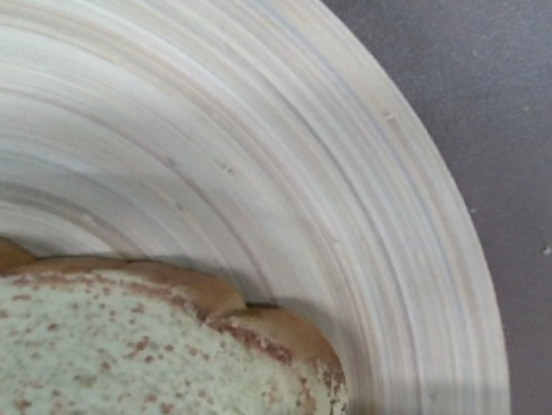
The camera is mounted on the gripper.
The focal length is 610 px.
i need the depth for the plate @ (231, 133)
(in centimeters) 15.7 cm
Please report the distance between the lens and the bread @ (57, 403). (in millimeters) 171 mm
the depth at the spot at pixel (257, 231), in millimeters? 170 mm
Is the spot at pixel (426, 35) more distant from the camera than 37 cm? Nope
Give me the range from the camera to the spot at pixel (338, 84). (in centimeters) 14.1 cm
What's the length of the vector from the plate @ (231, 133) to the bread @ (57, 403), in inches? 3.5 in
